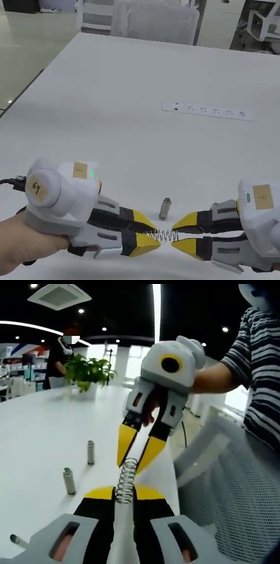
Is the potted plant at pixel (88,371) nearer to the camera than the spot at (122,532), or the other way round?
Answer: The spot at (122,532).
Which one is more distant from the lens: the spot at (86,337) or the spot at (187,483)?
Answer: The spot at (86,337).
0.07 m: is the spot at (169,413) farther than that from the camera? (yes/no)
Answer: Yes.
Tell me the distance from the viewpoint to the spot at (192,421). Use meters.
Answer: 3.82 m.
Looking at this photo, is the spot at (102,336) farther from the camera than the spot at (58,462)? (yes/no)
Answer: Yes.
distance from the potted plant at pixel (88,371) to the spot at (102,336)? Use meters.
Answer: 4.46 m.
